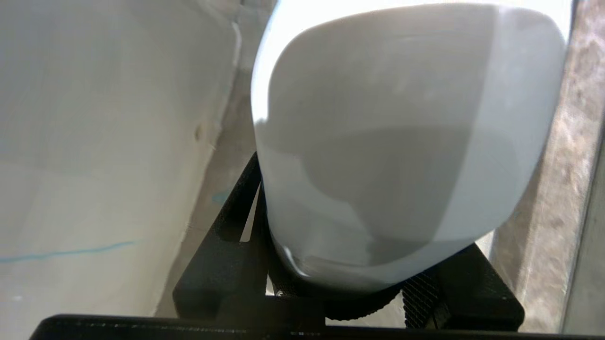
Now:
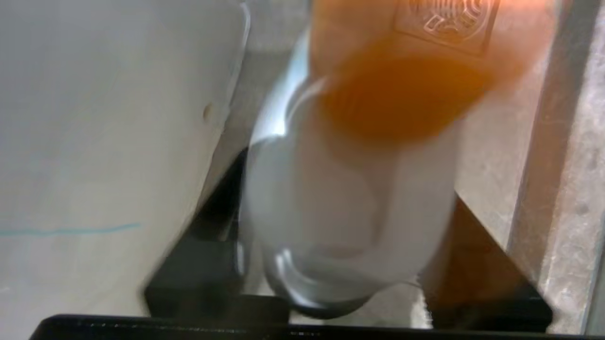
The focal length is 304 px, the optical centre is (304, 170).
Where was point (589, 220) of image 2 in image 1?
[564, 233]
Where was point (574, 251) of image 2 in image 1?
[549, 263]
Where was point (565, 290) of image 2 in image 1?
[541, 300]
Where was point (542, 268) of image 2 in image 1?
[519, 278]
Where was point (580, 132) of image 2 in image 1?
[555, 148]
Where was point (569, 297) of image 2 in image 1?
[545, 307]
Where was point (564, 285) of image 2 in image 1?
[539, 295]
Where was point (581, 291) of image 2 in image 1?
[555, 300]
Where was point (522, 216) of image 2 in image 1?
[502, 229]
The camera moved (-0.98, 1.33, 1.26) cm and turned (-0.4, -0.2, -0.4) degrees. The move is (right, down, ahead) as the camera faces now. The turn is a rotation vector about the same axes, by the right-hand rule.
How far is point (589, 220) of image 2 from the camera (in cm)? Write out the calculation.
Match in image 1: (564, 233)
Lens distortion: small
With the camera's turn undone = (564, 233) rotated by (0.4, 0.2, 0.4) degrees = (565, 233)
Parallax in x = 565 - 589 = -24 px
Pixels from centre = 565 - 304 = 261 px
Depth = (focal length · move right - pixels from centre · move ahead) / parallax = (304 · (-0.98) - 261 · 1.26) / (-24) = (-297.92 - 328.86) / (-24) = -626.78 / (-24) = 26.1 cm
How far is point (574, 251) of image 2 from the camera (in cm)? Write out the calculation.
Match in image 1: (549, 263)
Lens distortion: small
With the camera's turn undone = (549, 263) rotated by (0.4, 0.2, 0.4) degrees = (550, 263)
Parallax in x = 550 - 574 = -24 px
Pixels from centre = 550 - 304 = 246 px
Depth = (focal length · move right - pixels from centre · move ahead) / parallax = (304 · (-0.98) - 246 · 1.26) / (-24) = (-297.92 - 309.96) / (-24) = -607.88 / (-24) = 25.3 cm
